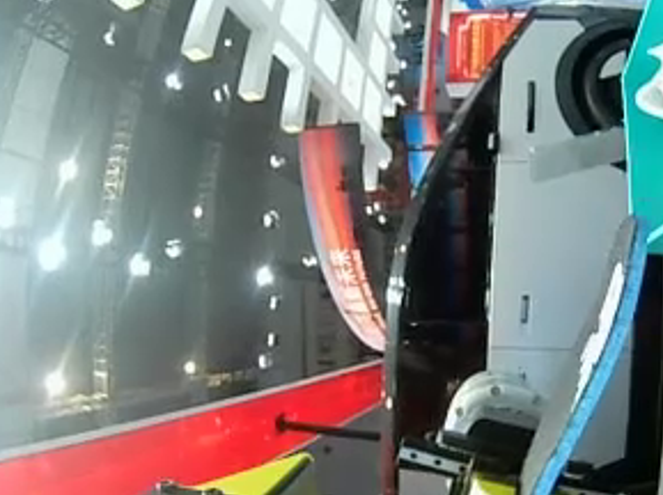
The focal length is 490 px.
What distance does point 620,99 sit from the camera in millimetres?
2380

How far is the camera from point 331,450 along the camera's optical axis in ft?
22.957

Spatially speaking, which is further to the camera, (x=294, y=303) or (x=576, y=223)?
(x=294, y=303)

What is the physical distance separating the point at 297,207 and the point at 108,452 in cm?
460.5

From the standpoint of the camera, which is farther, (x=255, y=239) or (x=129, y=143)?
(x=255, y=239)

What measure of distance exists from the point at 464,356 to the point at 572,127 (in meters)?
1.458

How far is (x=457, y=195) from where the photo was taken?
2732 mm

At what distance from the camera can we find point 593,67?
246.9 cm

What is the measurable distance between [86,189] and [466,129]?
15.022 feet

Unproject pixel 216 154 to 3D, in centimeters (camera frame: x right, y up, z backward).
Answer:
(-166.7, 129.0, -669.1)

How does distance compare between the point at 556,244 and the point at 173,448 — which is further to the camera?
the point at 173,448

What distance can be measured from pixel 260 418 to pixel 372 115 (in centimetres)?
494.6

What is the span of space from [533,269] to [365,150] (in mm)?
5500

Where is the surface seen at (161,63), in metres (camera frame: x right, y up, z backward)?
(-2.428, 2.427, -5.985)

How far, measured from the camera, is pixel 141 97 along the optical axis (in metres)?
5.814

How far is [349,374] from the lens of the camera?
7.594 metres

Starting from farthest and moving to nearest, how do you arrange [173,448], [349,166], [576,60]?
[349,166]
[173,448]
[576,60]

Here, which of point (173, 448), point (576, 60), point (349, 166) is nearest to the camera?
point (576, 60)

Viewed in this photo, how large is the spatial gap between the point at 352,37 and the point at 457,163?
603.2 centimetres

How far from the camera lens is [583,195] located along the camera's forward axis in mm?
2373

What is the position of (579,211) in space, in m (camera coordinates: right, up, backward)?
(1.316, 0.212, -2.371)

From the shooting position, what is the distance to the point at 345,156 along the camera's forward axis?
7.397 metres

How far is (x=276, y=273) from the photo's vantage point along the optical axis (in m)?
7.415
